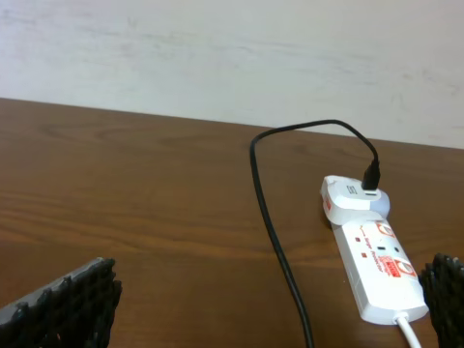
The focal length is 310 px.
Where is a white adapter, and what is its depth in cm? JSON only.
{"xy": [387, 289], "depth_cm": 28.4}
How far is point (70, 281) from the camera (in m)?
0.077
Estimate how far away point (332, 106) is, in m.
0.599
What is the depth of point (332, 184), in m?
0.379
